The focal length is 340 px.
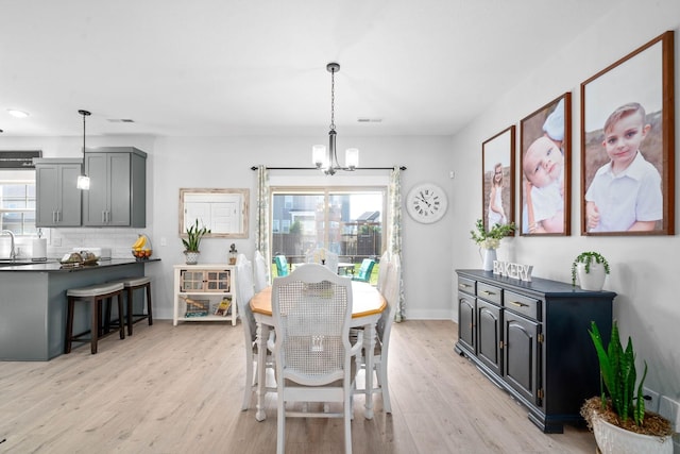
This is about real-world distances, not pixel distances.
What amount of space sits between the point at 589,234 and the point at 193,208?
15.9 ft

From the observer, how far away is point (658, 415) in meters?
1.75

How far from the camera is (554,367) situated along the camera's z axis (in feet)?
7.08

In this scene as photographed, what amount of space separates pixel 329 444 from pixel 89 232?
4985 millimetres

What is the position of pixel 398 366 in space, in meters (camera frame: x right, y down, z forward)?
(0.57, 1.34, 3.29)

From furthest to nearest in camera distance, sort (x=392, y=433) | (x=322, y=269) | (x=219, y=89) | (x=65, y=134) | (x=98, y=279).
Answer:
1. (x=65, y=134)
2. (x=98, y=279)
3. (x=219, y=89)
4. (x=392, y=433)
5. (x=322, y=269)

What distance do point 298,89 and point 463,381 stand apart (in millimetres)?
3175

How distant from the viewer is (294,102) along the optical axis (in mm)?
3863

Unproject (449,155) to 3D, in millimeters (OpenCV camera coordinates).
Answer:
(1665, -1078, 5184)

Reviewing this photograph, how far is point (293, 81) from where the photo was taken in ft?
10.9

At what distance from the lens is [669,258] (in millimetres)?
1885

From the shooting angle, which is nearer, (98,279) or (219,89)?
(219,89)

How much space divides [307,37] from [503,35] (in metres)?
1.47

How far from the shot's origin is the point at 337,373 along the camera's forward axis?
1896mm

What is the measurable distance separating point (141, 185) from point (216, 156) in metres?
1.16

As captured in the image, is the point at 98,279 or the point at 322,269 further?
the point at 98,279

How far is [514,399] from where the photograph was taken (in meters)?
2.51

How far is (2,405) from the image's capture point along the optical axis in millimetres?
2494

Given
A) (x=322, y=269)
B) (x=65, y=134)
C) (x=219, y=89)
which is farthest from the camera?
(x=65, y=134)

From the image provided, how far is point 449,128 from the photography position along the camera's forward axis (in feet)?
15.8

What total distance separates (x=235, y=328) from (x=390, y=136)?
3.54m

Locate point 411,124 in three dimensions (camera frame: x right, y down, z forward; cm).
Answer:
(97, -139, 465)

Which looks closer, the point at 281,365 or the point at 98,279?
the point at 281,365
